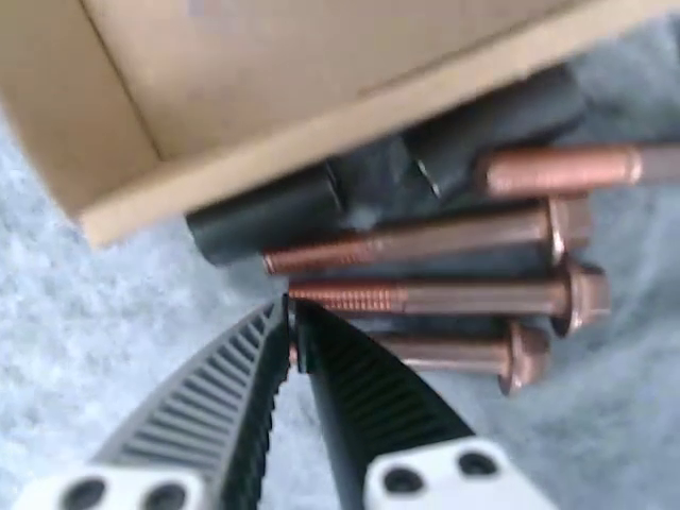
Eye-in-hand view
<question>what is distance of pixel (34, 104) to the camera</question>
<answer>Pixel (34, 104) lies at roughly 94 millimetres from the camera.</answer>
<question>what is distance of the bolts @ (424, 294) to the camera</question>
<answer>The bolts @ (424, 294) lies at roughly 120 millimetres from the camera.</answer>
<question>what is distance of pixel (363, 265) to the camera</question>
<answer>Pixel (363, 265) lies at roughly 126 millimetres from the camera.</answer>
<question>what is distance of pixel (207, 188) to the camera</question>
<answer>Pixel (207, 188) lies at roughly 83 millimetres from the camera.</answer>
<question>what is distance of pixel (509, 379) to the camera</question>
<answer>Pixel (509, 379) lies at roughly 124 millimetres from the camera.</answer>
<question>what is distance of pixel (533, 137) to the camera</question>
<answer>Pixel (533, 137) lies at roughly 103 millimetres from the camera.</answer>
